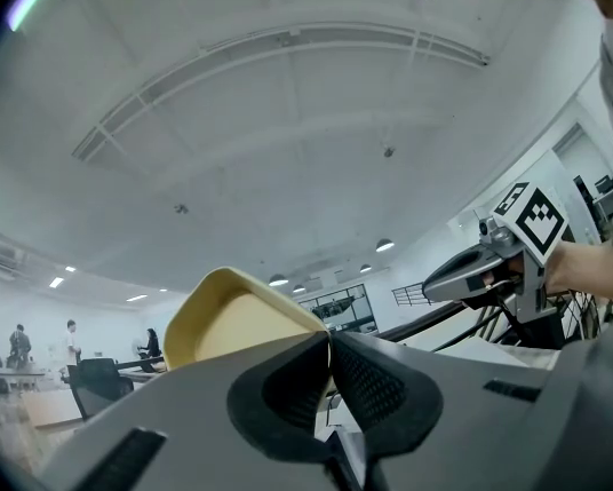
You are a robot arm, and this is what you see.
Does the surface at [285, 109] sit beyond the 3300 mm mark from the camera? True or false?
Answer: false
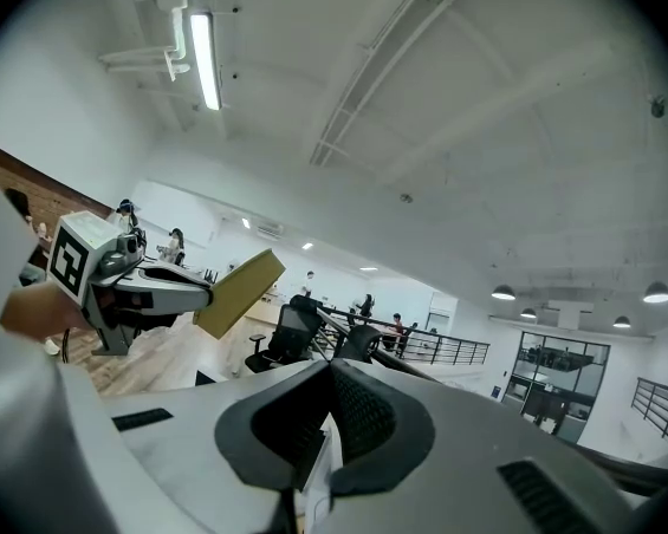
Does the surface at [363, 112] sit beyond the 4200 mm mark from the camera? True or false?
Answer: false
